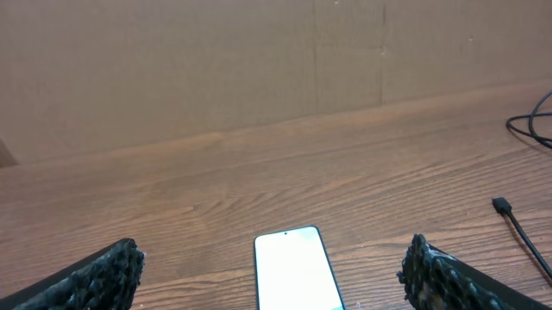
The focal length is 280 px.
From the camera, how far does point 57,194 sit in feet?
1.574

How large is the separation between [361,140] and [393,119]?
0.373 ft

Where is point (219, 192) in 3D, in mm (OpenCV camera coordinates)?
(-87, 56, 425)

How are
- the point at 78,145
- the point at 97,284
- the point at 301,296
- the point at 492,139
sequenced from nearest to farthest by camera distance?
the point at 97,284, the point at 301,296, the point at 492,139, the point at 78,145

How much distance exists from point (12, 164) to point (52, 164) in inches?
4.20

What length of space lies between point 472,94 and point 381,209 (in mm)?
462

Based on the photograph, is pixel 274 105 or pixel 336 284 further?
pixel 274 105

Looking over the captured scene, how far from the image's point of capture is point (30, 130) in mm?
580

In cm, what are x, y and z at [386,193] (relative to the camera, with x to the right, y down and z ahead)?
(14.7, 5.1, 37.3)

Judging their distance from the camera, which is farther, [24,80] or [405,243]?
[24,80]

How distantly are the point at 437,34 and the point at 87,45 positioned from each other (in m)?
0.699

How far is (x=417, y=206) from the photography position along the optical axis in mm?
344

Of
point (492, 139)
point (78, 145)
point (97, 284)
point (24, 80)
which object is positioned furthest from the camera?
point (78, 145)

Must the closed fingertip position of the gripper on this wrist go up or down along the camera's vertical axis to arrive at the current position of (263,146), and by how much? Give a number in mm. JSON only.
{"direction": "up", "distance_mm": 50}

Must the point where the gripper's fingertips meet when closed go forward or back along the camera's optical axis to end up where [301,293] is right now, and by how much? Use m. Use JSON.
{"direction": "forward", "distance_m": 0.161}

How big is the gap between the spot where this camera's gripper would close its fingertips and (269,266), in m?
0.211

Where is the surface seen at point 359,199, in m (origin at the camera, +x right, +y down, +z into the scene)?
(0.109, 0.058, 0.370)

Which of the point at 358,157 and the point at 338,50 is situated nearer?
the point at 358,157

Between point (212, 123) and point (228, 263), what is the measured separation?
0.376 meters

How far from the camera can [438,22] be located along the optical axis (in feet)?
1.884

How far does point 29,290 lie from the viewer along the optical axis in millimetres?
61

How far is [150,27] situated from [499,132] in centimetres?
64.7

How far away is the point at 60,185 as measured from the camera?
50.6cm

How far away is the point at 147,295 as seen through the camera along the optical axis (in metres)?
0.283

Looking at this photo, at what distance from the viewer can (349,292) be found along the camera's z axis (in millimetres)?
259

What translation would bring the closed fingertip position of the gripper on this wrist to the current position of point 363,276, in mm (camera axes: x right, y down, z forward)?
(85, 84, 176)

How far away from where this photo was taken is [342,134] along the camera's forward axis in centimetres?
53.5
